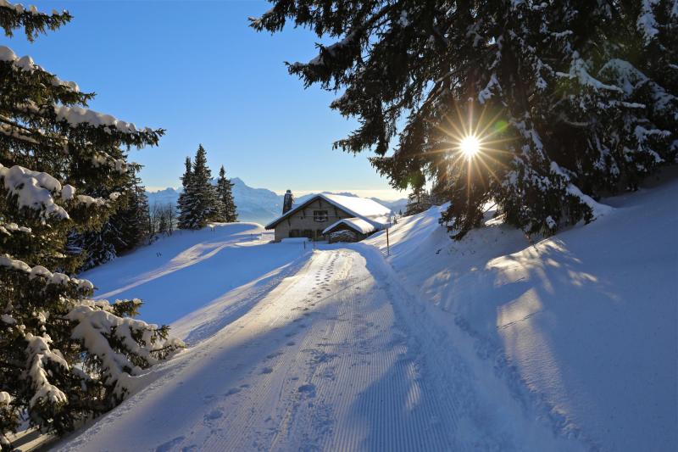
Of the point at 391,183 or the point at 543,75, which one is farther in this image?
the point at 391,183

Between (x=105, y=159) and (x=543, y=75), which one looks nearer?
(x=105, y=159)

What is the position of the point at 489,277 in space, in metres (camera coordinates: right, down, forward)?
(3.00, 1.03, 6.30)

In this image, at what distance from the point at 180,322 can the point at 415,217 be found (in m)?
29.4

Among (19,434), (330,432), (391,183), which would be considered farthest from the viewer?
(391,183)

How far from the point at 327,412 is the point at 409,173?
302 inches

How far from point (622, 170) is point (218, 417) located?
29.1 feet

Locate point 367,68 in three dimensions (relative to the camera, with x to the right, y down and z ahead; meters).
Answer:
(0.66, -3.68, 7.36)

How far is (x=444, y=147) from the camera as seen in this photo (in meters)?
9.12

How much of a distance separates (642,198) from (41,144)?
10669mm

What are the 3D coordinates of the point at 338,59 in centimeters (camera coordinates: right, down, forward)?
(-1, -345, 655)

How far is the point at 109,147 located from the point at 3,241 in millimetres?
1941

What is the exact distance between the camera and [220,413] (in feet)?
11.7

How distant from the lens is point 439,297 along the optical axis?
6.89 metres

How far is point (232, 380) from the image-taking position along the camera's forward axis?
4320mm

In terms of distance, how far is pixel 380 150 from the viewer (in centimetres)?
908

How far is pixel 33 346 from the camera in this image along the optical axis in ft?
14.5

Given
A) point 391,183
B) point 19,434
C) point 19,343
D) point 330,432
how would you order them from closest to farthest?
point 330,432 → point 19,343 → point 19,434 → point 391,183

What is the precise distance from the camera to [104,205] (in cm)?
514

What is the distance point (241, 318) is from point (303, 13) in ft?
23.1

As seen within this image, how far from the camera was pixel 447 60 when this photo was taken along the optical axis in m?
8.19

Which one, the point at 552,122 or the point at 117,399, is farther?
the point at 552,122

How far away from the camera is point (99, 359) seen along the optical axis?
4.96 metres
